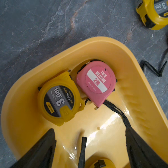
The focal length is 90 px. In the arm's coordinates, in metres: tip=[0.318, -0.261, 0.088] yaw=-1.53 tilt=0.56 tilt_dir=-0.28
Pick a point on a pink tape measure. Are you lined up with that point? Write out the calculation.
Pink tape measure: at (97, 82)
Where the gripper would land: (81, 114)
Error right in the picture ≈ 0.022 m
Error up in the picture ≈ 0.052 m
Picture right, in the arm's axes = (cos(yaw), sin(yaw)) = (cos(-1.53), sin(-1.53)) = (0.041, -0.999)
Picture up, in the arm's axes = (-sin(yaw), cos(yaw)) = (0.999, 0.041)
Move = error right * picture right + error up * picture up = 0.022 * (0.041, -0.999) + 0.052 * (0.999, 0.041) = (0.053, -0.020) m
Target = tip + move = (0.318, -0.261) + (0.053, -0.020) = (0.371, -0.281) m
Length of the move = sqrt(0.053^2 + (-0.020)^2) = 0.057 m
Lined up (within 0.02 m)? 0.057 >= 0.02, so no
